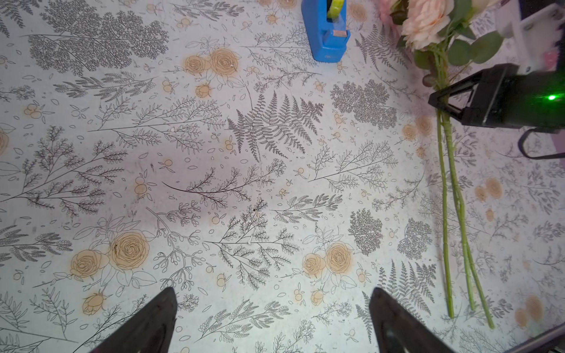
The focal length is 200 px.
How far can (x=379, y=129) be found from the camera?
32.9 cm

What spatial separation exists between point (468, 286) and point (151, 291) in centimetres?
45.3

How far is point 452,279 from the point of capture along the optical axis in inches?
12.18

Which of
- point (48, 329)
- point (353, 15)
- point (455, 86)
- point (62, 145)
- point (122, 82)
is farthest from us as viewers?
point (353, 15)

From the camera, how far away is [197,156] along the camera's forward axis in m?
0.251

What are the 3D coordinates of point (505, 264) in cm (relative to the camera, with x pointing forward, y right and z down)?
(34.2, 40.0, 13.2)

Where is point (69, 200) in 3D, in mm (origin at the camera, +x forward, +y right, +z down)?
(211, -221, 17)

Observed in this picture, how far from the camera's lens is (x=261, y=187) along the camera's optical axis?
26.3 centimetres

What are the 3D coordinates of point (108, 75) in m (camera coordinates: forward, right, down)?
(0.244, -0.206, -0.125)

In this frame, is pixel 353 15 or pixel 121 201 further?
pixel 353 15

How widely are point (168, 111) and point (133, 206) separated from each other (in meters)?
0.116

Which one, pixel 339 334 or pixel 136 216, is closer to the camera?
pixel 136 216

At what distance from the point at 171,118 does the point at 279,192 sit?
0.543 feet

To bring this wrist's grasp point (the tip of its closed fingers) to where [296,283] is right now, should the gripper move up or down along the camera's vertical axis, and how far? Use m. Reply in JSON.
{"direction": "down", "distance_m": 0.069}

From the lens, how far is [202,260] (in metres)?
0.231

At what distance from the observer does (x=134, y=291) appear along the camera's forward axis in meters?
0.209

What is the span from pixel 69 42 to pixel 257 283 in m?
0.357

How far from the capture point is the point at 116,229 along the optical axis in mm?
216

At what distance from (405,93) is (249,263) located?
1.249 feet

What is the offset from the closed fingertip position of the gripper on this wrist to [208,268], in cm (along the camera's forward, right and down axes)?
(13.5, -7.9, 4.3)

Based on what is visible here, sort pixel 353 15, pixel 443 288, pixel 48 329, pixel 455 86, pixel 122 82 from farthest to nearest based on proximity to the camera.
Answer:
pixel 353 15
pixel 443 288
pixel 455 86
pixel 122 82
pixel 48 329

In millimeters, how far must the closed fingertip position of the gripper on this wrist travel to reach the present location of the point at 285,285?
168

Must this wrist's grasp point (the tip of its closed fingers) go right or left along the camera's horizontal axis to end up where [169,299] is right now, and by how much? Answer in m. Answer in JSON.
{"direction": "left", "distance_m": 0.044}

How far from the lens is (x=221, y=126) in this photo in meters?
0.266

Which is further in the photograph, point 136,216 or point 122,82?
point 122,82

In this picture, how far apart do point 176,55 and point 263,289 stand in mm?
310

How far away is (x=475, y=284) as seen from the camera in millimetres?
313
